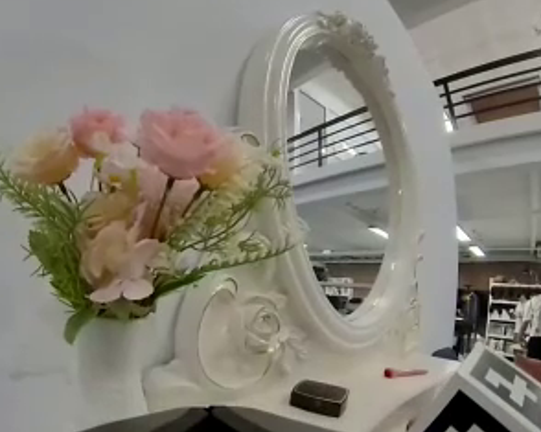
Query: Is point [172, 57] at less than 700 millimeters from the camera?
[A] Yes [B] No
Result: A
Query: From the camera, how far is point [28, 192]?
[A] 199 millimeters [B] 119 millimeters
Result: B
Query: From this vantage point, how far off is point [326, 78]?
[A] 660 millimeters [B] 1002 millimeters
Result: A
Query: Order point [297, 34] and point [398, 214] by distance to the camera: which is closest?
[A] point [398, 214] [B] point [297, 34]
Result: B
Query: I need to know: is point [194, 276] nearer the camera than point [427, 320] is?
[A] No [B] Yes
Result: B
